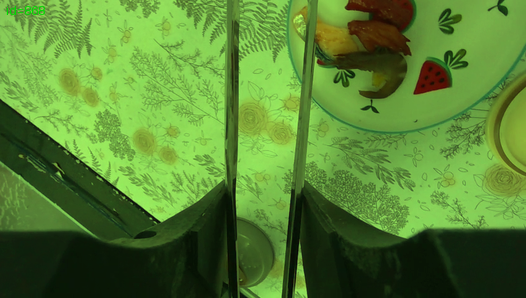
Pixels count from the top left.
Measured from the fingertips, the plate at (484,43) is 24.3 centimetres away.
